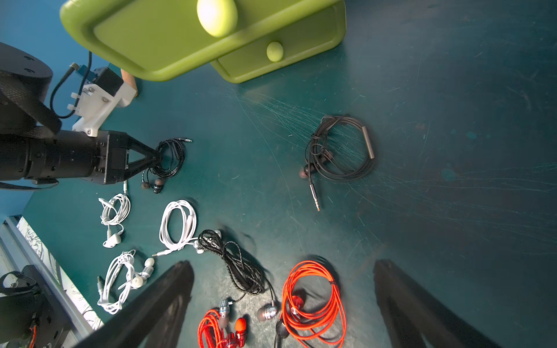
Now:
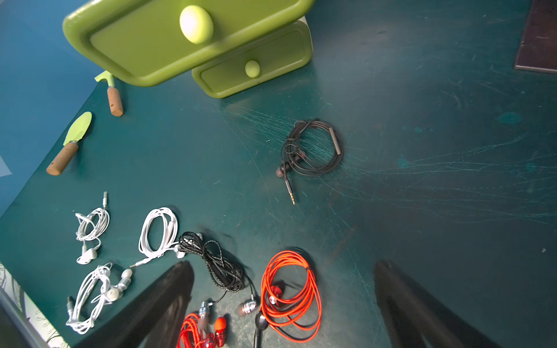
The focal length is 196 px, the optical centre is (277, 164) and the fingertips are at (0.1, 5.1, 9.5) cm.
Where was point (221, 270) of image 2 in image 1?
[241, 272]
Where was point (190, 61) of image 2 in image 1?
[209, 54]
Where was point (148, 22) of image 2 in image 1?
[159, 9]
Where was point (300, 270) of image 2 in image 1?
[323, 281]
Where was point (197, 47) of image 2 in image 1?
[217, 38]
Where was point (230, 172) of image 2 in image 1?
[249, 168]
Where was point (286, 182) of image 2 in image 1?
[310, 186]
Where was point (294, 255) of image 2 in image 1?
[318, 267]
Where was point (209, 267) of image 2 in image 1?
[229, 269]
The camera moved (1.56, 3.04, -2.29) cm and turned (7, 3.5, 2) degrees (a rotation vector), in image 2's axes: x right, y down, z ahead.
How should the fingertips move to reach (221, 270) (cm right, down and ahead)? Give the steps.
Same point in image 1: (241, 272)
Lens distortion: small
With the camera's turn undone = (241, 272) rotated by (-7, -3.5, -2) degrees = (230, 309)
Parallax in y = 309 − 270 = 39 px
Pixels from centre = 309 − 164 = 145 px
Depth = (focal length × move down − pixels from centre × move ahead) ÷ parallax = (196 × 3.04 − 145 × (-2.29)) ÷ 39 = (595.84 − (-332.05)) ÷ 39 = 927.89 ÷ 39 = 23.8 cm
Right of the camera ≈ -6.9 cm
Down from the camera ≈ 12.0 cm
From the fingertips = (right, down, depth) − fingertips = (-6.9, 12.0, 23.8) − (0.1, 5.1, 9.5) = (-7.0, 6.9, 14.3) cm
Would closing now pinch that exact spot? no
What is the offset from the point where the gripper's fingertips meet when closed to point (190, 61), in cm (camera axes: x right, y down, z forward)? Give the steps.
Same point in image 1: (209, 54)
Lens distortion: small
With the camera's turn undone = (209, 54) rotated by (-7, -3.5, -2) degrees = (196, 84)
Parallax in y = 84 − 61 = 23 px
Pixels from centre = 84 − 164 = -80 px
Depth = (focal length × move down − pixels from centre × move ahead) ÷ parallax = (196 × 3.04 − (-80) × (-2.29)) ÷ 23 = (595.84 − 183.2) ÷ 23 = 412.64 ÷ 23 = 17.9 cm
Right of the camera ≈ -8.0 cm
Down from the camera ≈ -8.8 cm
From the fingertips = (right, down, depth) − fingertips = (-8.0, -8.8, 17.9) − (0.1, 5.1, 9.5) = (-8.1, -13.9, 8.4) cm
Would closing now pinch that exact spot? no
